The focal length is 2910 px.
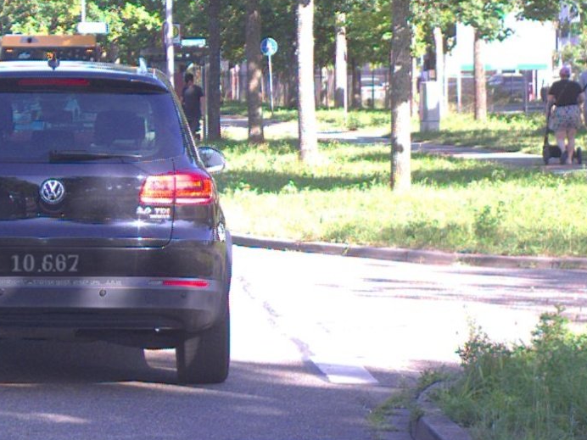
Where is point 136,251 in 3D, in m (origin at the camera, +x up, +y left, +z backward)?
(-0.15, 0.75, -13.87)

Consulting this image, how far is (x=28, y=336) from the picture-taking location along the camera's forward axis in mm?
13914

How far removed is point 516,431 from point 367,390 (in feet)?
10.0

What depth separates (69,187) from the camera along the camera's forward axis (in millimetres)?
13875

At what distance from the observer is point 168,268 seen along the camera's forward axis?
14031 millimetres

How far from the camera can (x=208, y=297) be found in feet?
46.2

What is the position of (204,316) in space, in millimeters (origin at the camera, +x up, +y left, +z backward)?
(-463, 428, -13979)

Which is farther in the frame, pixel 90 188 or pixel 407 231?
pixel 407 231

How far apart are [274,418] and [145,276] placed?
3.08 ft

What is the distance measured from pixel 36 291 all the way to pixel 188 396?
3.88 ft

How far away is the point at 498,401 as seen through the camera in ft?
42.9

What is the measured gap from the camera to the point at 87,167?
13.8 m

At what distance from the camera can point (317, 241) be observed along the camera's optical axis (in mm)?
28523

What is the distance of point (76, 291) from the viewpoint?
1375cm

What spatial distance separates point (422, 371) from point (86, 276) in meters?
2.80

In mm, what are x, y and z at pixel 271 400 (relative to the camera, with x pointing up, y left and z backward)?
(-887, 108, -14428)

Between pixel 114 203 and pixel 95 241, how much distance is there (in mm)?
211

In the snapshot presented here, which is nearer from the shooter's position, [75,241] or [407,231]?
[75,241]

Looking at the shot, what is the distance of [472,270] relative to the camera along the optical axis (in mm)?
25355

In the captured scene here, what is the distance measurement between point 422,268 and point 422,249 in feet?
5.86
